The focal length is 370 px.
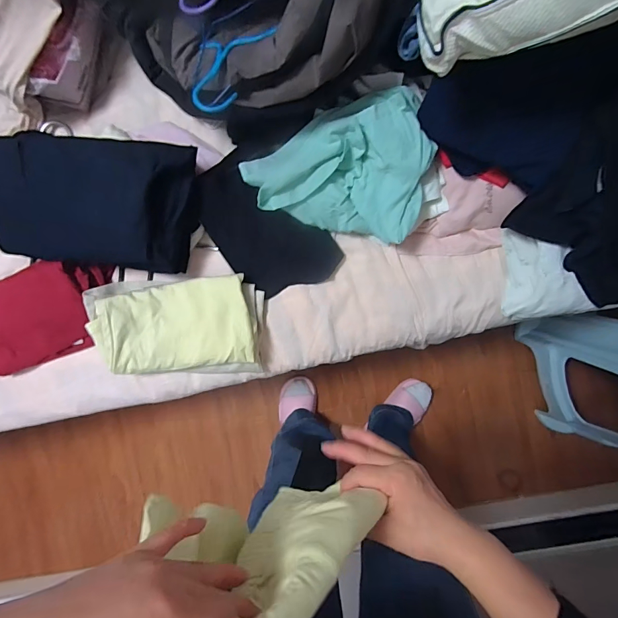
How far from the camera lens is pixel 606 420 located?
1.01 meters

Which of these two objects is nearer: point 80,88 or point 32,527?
point 80,88

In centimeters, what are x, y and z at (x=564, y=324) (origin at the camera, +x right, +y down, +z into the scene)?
(65.9, 4.0, 95.4)

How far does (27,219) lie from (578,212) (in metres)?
0.81

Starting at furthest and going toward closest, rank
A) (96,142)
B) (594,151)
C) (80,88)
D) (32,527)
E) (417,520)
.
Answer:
1. (32,527)
2. (80,88)
3. (96,142)
4. (594,151)
5. (417,520)

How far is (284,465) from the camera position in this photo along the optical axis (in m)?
0.83

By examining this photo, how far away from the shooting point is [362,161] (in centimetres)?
58.9

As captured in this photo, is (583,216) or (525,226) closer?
(583,216)

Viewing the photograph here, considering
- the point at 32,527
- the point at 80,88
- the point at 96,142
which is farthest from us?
the point at 32,527

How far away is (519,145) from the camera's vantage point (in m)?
0.51

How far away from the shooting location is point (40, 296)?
64.2 cm

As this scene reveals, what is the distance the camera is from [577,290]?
22.44 inches

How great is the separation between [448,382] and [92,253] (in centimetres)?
98.5

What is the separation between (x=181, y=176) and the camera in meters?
0.57

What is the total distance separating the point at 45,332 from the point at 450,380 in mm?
1026

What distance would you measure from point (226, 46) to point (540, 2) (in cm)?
34.8

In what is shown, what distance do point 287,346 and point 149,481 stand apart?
0.87 metres

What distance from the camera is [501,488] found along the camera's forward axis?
112.3cm

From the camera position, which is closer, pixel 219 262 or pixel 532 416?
pixel 219 262

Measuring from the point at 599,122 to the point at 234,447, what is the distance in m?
1.12

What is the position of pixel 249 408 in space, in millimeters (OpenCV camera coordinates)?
(-187, 310, 1153)

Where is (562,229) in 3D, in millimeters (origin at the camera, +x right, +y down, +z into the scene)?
(357, -112, 521)

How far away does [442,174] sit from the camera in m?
0.59
